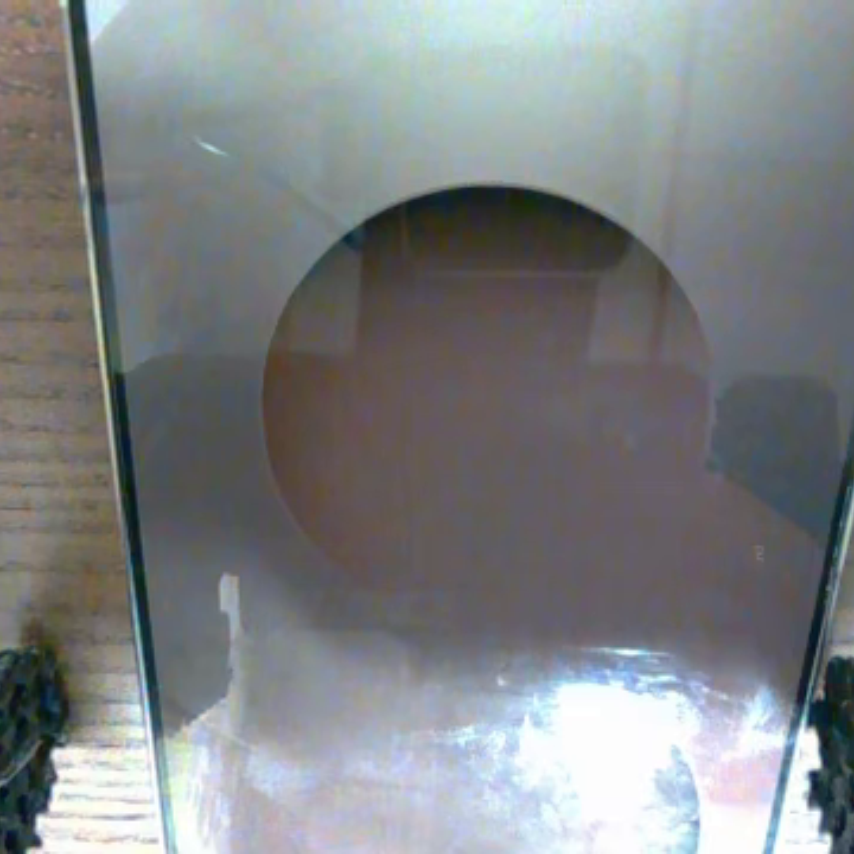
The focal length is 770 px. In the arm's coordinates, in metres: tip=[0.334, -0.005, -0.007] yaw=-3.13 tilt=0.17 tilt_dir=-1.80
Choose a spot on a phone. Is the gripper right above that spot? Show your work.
Phone: at (499, 233)
Spot straight below the gripper: (446, 700)
Offset right in the picture ≈ 0.005 m
Offset up in the picture ≈ 0.056 m
Picture right, in the arm's axes = (cos(yaw), sin(yaw)) = (cos(-3.13), sin(-3.13)) = (-1.000, -0.012)
Picture up, in the arm's axes = (-sin(yaw), cos(yaw)) = (0.012, -1.000)
Move = offset right * picture right + offset up * picture up = 0.005 * (-1.000, -0.012) + 0.056 * (0.012, -1.000) = (-0.004, -0.056) m
New position = tip + move = (0.334, -0.005) + (-0.004, -0.056) = (0.330, -0.061) m
Distance to move = sqrt((-0.004)^2 + (-0.056)^2) = 0.056 m
Lined up (within 0.02 m)? 0.056 >= 0.02, so no
